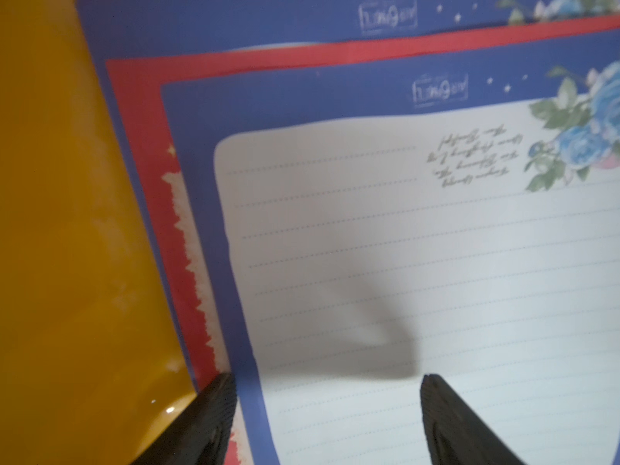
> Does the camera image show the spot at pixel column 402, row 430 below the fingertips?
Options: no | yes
yes
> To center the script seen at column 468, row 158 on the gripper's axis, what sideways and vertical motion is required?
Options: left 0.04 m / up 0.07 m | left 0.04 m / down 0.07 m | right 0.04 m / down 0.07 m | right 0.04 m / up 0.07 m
right 0.04 m / up 0.07 m
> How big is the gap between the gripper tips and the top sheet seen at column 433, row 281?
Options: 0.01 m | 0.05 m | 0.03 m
0.05 m
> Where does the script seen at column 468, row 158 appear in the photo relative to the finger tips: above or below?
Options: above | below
above
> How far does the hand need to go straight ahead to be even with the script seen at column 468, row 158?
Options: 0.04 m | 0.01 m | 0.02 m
0.02 m
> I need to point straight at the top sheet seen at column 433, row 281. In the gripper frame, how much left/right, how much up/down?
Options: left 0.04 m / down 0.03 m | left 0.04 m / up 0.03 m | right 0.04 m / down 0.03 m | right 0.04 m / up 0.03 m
right 0.04 m / up 0.03 m
